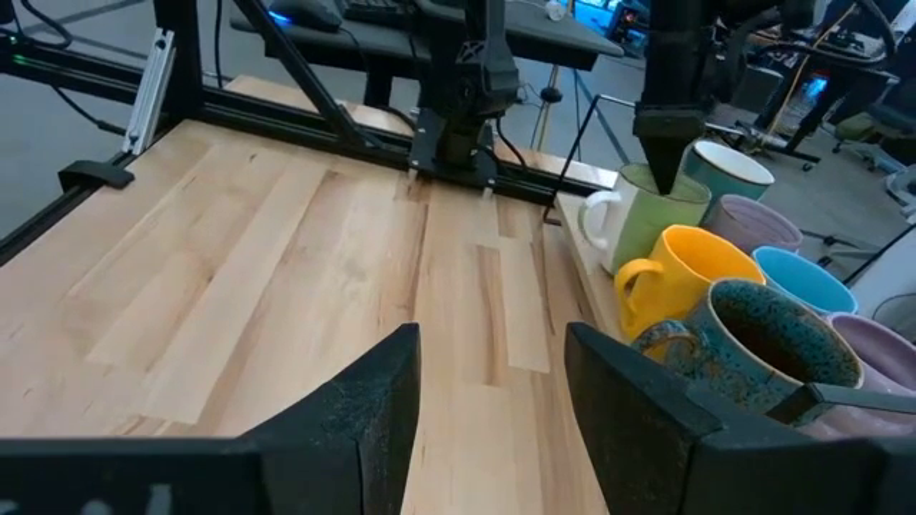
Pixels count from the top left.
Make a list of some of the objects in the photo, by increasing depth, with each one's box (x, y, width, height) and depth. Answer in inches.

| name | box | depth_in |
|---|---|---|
| purple mug | [800, 313, 116, 126] | 13.6 |
| blue speckled mug | [633, 279, 230, 134] | 13.9 |
| yellow mug | [614, 225, 150, 115] | 16.4 |
| light blue mug | [753, 246, 106, 70] | 16.7 |
| purple mug | [701, 195, 102, 60] | 18.4 |
| black office chair | [846, 77, 70, 146] | 164.8 |

